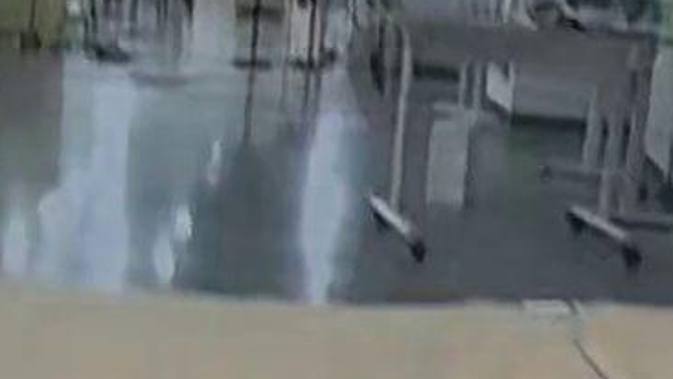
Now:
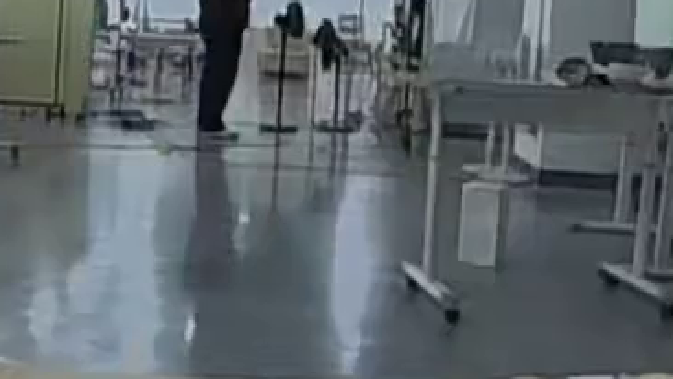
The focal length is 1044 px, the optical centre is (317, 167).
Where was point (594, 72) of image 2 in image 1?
[566, 16]
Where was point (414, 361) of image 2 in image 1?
[377, 289]
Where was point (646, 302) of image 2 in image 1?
[611, 246]
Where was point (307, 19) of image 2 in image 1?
out of view
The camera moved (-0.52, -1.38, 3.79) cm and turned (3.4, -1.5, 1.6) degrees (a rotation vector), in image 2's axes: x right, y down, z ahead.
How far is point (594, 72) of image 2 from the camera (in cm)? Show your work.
In image 1: (566, 16)
Lens distortion: too large to triangulate
Estimated depth: about 341.1 cm
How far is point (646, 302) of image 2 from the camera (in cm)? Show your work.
In image 1: (611, 246)
Lens distortion: too large to triangulate
Estimated depth: about 346.7 cm
